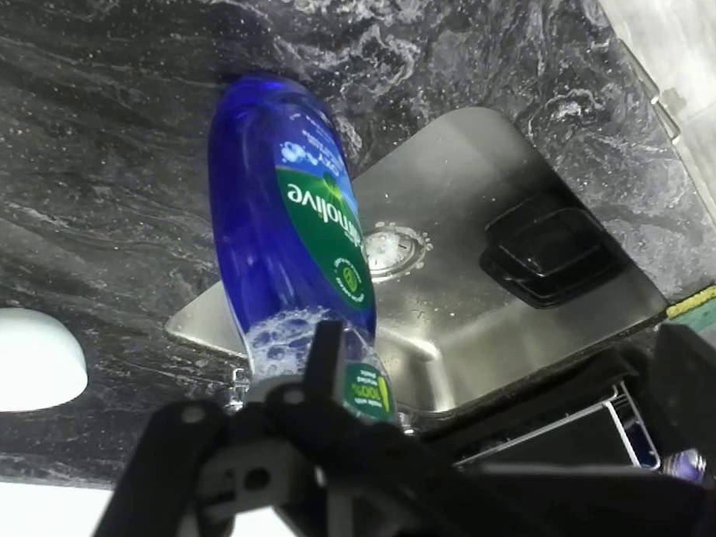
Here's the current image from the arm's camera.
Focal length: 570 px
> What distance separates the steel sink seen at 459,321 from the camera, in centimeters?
93.5
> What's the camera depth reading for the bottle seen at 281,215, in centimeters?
27.7
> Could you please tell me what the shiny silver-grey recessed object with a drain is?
It is a metal sink.
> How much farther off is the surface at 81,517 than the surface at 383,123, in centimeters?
17.4
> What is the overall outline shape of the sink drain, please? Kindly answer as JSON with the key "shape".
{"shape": "round"}
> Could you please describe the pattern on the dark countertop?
The countertop has a marbled pattern of pale grey veins and speckles on a dark background.
